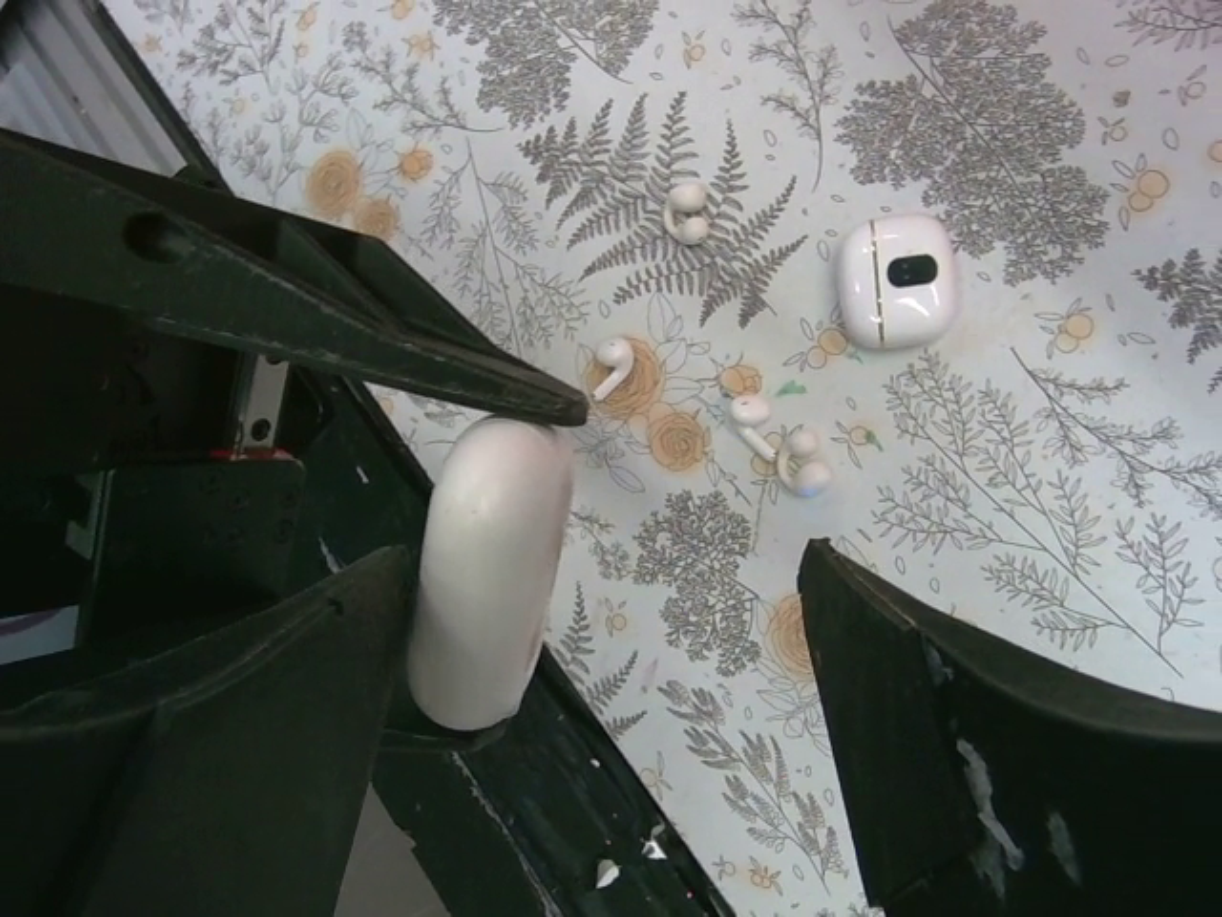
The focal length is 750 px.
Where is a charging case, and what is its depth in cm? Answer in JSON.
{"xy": [898, 285], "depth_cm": 29.8}
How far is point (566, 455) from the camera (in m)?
0.149
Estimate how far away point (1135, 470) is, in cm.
28.7
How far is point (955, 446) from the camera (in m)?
0.310
